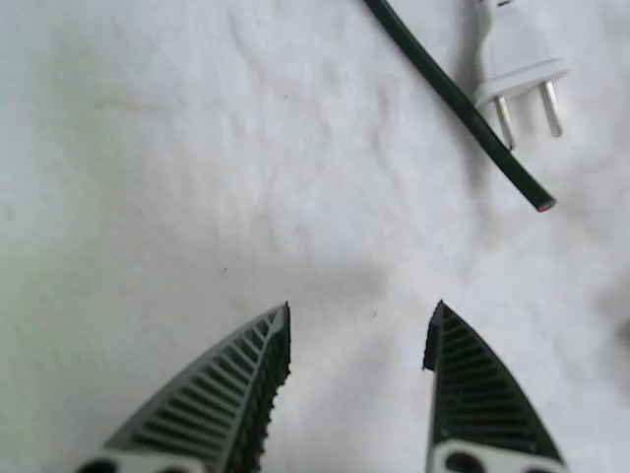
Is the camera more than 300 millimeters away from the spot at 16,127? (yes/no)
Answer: No
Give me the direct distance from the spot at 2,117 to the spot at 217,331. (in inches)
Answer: 4.2 inches
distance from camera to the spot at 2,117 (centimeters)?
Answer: 15.8 centimeters
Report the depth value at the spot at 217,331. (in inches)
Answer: 6.0 inches
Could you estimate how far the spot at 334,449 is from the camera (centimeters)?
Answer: 15.1 centimeters
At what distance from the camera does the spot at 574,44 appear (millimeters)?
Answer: 123 millimeters
